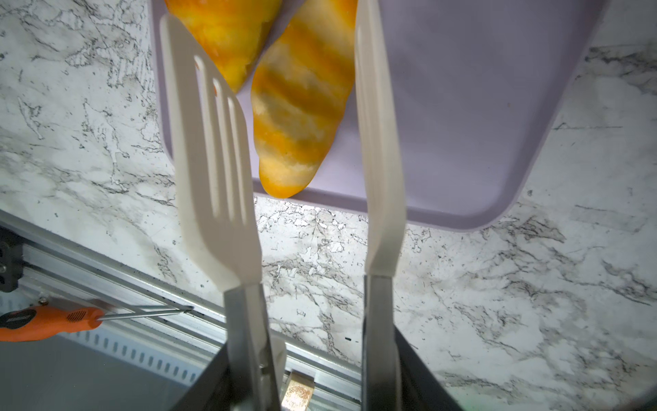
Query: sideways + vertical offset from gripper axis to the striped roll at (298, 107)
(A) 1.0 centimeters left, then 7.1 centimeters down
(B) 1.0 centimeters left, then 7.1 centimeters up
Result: (B) 1.0 centimeters left, then 7.1 centimeters up
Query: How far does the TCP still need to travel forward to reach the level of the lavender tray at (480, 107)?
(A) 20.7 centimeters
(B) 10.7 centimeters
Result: (B) 10.7 centimeters
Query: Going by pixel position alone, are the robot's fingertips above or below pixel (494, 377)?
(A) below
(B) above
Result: (B) above
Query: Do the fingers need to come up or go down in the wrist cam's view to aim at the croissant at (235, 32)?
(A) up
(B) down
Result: (A) up
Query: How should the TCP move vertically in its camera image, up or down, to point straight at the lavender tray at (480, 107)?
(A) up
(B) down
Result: (A) up
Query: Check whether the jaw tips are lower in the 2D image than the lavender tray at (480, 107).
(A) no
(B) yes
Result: (B) yes
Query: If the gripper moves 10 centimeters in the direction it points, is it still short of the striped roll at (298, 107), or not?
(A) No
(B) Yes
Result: (A) No
